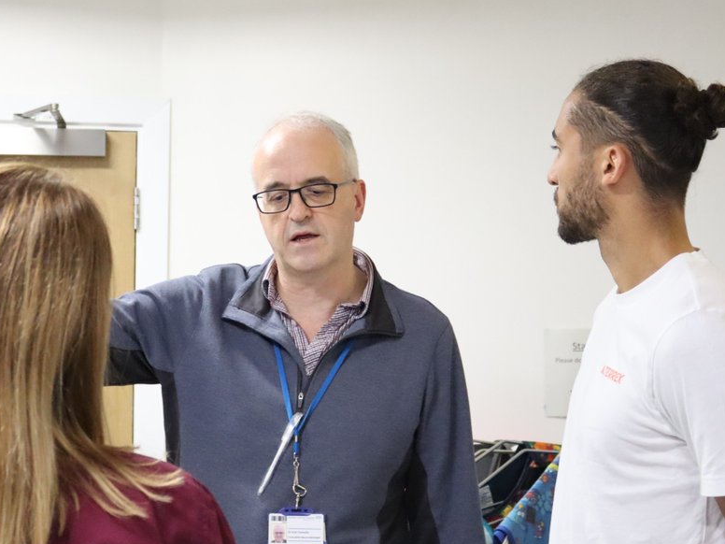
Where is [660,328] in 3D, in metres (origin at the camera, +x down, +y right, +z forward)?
(0.08, 0.40, 1.35)

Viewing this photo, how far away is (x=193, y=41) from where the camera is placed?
132 inches

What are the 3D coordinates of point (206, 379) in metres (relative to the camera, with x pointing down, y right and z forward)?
(0.19, -0.27, 1.72)

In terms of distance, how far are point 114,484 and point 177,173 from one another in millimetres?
2520

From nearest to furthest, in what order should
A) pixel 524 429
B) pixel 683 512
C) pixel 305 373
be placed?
pixel 683 512
pixel 305 373
pixel 524 429

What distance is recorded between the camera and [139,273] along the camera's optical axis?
10.8 feet

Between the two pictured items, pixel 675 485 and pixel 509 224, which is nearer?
pixel 675 485

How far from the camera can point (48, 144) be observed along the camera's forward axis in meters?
3.27

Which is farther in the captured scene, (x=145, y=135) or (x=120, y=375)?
(x=145, y=135)

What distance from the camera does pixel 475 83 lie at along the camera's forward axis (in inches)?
126

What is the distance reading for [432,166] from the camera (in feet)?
10.6

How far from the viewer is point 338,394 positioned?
5.57ft

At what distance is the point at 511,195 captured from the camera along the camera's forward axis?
3198 mm

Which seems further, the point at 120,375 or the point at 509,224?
the point at 509,224

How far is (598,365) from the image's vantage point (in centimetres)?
151

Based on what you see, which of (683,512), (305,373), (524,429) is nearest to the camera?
(683,512)

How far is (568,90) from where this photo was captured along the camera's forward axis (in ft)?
10.2

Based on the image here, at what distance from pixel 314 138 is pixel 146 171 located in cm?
163

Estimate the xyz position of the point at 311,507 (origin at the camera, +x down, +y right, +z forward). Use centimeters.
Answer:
(39, -8, 165)

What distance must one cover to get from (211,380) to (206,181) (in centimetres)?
171

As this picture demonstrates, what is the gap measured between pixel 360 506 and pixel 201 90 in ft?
6.66

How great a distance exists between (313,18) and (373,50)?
0.76ft

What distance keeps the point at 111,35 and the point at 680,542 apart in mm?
2615
